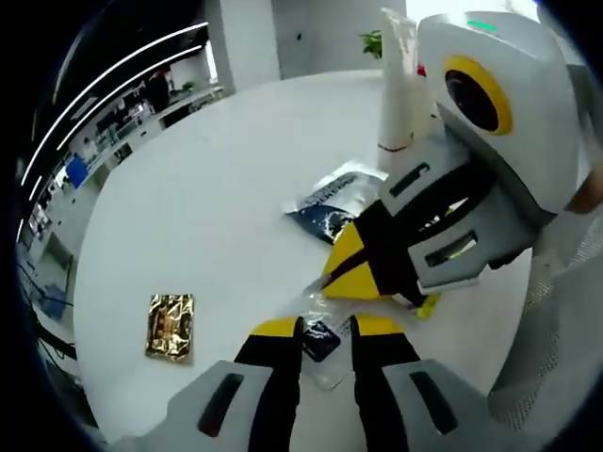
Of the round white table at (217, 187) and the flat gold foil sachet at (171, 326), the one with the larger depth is the round white table.
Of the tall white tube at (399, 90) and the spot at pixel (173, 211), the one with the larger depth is the spot at pixel (173, 211).
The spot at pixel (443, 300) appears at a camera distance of 12.4 centimeters.
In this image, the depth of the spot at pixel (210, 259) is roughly 16.4 centimeters.
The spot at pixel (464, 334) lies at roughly 10.5 centimeters from the camera.
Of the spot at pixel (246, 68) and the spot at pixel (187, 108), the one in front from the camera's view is the spot at pixel (246, 68).
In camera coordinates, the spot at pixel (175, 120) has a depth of 199.9 centimeters.
